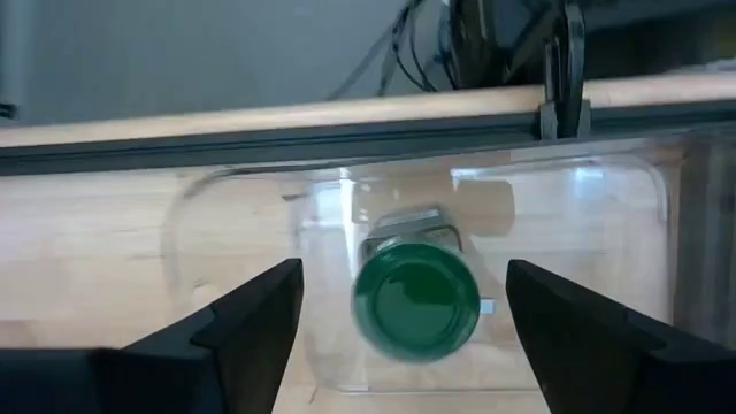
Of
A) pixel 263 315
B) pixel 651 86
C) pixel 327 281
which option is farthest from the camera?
pixel 327 281

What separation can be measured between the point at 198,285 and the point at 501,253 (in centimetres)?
21.0

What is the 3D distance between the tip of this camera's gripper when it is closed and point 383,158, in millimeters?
119

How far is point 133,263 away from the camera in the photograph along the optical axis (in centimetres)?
27.1

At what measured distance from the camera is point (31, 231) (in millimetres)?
278

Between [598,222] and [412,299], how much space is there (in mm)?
153

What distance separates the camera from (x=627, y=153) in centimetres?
21.4

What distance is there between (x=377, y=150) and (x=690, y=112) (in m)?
0.164

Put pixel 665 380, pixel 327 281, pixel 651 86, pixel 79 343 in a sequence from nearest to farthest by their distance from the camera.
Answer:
pixel 665 380, pixel 651 86, pixel 327 281, pixel 79 343

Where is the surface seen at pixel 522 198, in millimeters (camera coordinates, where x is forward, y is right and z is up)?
(226, 93, 7)

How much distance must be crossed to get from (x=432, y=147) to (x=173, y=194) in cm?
18.1

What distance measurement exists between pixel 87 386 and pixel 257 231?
0.223 m

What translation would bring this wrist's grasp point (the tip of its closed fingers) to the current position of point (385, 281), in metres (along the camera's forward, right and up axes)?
(0.023, -0.005, -0.007)

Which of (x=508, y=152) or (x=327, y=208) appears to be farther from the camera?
(x=327, y=208)

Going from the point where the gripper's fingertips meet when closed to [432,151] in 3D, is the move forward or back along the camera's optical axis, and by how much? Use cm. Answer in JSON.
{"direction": "forward", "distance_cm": 10.1}

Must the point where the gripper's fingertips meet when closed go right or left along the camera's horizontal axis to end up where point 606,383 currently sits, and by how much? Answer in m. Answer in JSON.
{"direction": "right", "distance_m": 0.032}

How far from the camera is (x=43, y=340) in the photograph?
291 mm

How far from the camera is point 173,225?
0.262 m

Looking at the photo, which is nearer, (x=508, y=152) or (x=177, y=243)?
(x=508, y=152)

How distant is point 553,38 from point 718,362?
0.574ft

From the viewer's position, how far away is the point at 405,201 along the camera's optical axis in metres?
0.236

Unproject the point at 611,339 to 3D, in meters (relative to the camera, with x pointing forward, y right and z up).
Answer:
(0.065, 0.043, -0.023)

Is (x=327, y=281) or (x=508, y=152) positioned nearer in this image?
(x=508, y=152)

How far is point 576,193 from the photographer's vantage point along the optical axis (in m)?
0.221

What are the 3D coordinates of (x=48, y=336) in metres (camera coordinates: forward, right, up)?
(0.290, -0.251, -0.100)

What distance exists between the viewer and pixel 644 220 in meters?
0.217

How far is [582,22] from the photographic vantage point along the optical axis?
0.568 ft
